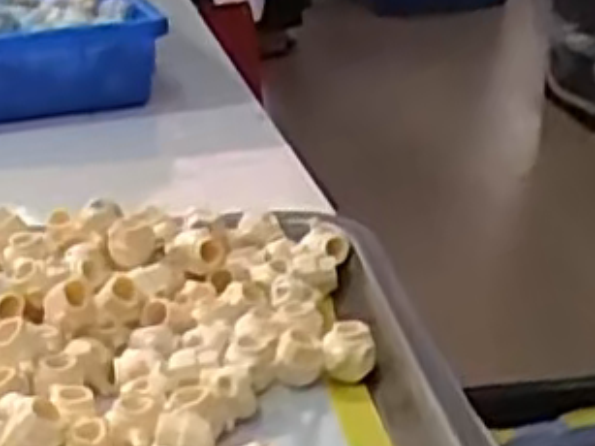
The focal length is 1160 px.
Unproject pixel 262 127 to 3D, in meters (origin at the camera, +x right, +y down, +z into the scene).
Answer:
(-0.026, -0.066, 0.808)

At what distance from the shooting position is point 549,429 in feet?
2.482

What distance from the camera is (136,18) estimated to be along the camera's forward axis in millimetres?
809

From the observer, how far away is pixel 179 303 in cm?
47.8

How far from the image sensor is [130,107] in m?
0.812

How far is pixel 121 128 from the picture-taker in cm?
78.2

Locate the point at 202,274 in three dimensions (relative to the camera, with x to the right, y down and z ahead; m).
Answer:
(-0.041, 0.022, 0.497)

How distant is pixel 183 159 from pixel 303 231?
22.7 cm

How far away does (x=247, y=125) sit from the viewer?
0.789 metres

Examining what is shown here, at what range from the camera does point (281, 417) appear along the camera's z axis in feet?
1.401

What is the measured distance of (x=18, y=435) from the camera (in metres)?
0.373

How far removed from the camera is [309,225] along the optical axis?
0.556m

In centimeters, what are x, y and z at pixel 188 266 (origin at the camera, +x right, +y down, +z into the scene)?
(-4.7, 1.9, 49.6)
